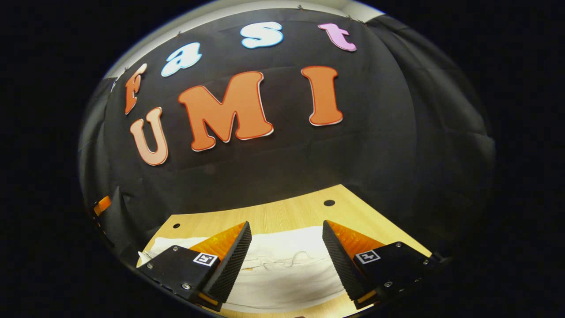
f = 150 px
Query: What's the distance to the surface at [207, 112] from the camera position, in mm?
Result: approx. 499mm
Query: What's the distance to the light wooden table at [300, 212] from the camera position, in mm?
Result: approx. 607mm
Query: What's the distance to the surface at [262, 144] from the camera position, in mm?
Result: approx. 600mm
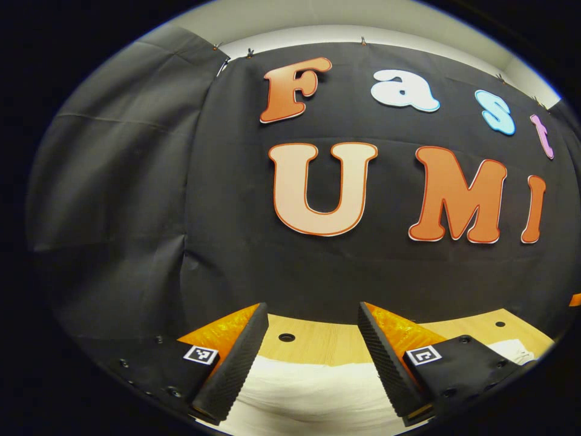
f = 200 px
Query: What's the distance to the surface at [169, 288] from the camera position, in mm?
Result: approx. 555mm
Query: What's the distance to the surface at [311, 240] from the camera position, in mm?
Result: approx. 594mm
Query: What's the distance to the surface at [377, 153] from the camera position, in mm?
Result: approx. 503mm
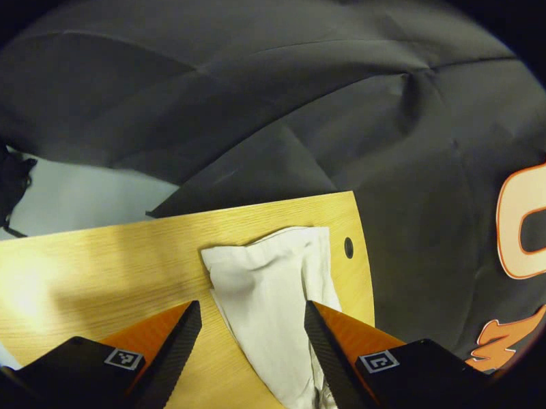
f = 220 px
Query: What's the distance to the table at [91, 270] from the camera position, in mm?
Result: approx. 157mm
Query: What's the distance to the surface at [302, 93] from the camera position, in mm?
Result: approx. 410mm
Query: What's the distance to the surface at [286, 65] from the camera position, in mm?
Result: approx. 331mm
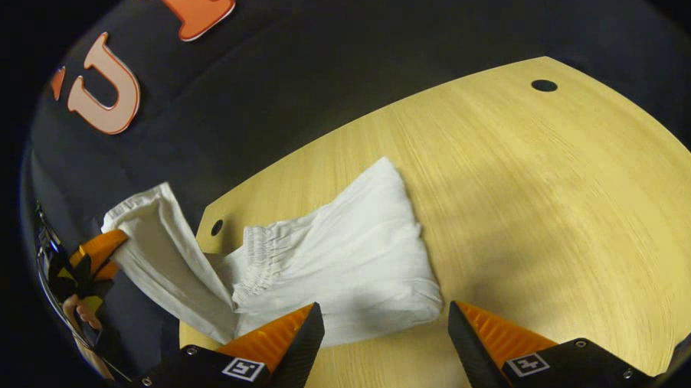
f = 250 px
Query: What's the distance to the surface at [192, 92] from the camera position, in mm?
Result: approx. 420mm
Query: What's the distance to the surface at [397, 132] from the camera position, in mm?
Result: approx. 464mm
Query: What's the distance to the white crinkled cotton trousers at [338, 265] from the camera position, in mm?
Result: approx. 260mm
